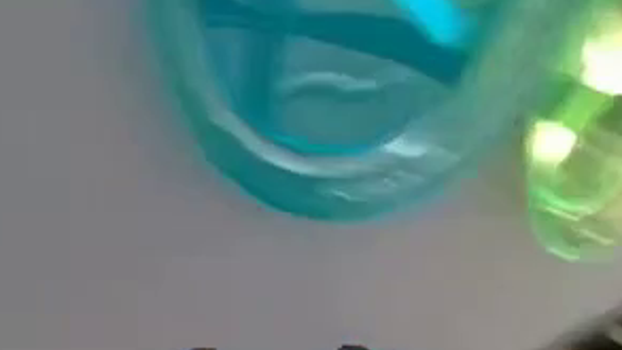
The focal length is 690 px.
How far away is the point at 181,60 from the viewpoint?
0.167 meters

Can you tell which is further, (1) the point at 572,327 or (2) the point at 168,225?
(1) the point at 572,327

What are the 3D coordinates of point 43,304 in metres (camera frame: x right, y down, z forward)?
(-0.069, 0.033, 0.167)

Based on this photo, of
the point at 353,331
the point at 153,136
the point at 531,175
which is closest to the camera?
the point at 153,136

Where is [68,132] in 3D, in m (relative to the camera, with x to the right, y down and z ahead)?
(-0.057, -0.010, 0.157)

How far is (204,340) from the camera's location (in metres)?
0.202

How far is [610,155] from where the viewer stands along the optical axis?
1.019 feet

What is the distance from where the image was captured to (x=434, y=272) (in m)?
0.261

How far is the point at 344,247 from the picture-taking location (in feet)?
0.744

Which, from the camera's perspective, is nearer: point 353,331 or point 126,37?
point 126,37

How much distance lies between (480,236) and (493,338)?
0.190 feet

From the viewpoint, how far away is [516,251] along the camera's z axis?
0.291 meters

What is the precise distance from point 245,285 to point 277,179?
35mm

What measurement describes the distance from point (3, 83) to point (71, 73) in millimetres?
16

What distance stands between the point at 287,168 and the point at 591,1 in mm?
134

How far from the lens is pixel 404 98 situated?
0.218 m

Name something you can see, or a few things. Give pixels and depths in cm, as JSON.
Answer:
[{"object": "blue plate", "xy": [344, 54], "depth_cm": 19.8}]

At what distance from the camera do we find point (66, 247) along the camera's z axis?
6.52 inches
